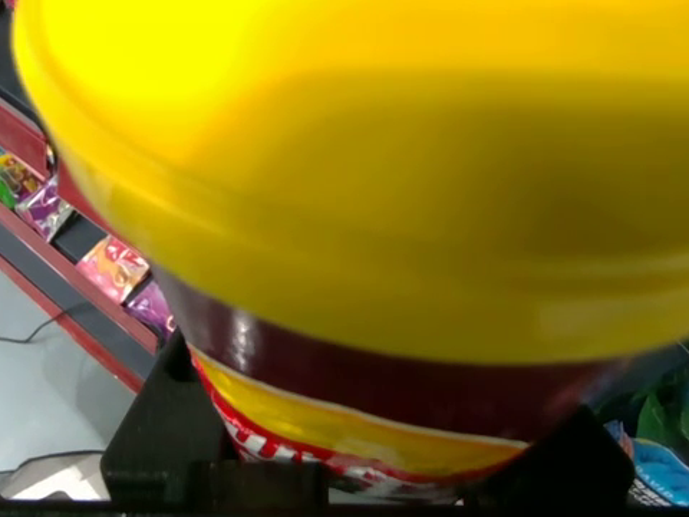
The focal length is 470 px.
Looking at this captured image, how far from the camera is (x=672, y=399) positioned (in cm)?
22.6

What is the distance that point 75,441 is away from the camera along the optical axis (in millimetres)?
1064

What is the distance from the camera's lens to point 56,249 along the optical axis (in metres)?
0.762

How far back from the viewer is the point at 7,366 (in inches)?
44.13

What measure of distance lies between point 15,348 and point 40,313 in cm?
10.3

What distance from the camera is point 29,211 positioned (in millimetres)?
775

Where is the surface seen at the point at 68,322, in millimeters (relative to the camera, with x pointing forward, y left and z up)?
(1103, 676, -157)

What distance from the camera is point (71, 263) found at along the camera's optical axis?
0.753 m

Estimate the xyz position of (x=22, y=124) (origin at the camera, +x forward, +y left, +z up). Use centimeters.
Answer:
(36.3, 26.2, 11.0)

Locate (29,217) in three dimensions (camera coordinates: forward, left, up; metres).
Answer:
(0.772, 0.544, 0.071)

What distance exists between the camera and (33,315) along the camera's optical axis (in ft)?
3.834

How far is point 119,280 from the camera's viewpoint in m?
0.731

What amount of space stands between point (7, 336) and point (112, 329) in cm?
31.6

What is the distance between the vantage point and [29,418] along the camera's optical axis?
107.6cm
